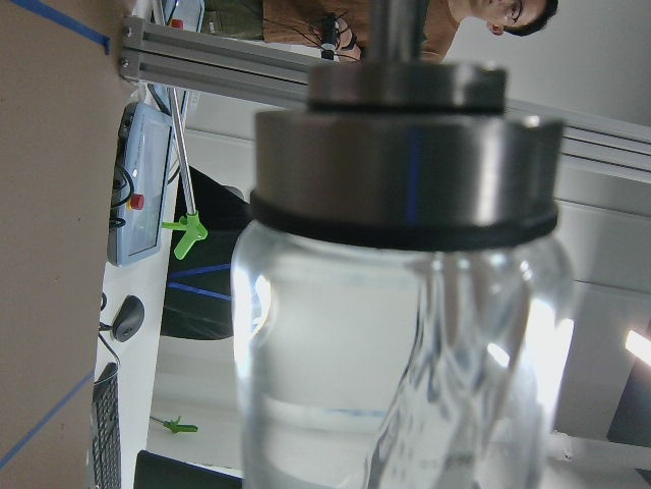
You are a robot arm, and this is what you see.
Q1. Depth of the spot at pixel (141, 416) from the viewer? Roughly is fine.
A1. 130 cm

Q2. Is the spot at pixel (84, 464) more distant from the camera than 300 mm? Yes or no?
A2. yes

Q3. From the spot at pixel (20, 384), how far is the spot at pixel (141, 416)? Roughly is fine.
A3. 95 cm

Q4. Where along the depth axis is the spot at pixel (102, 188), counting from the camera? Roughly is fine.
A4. 54 cm

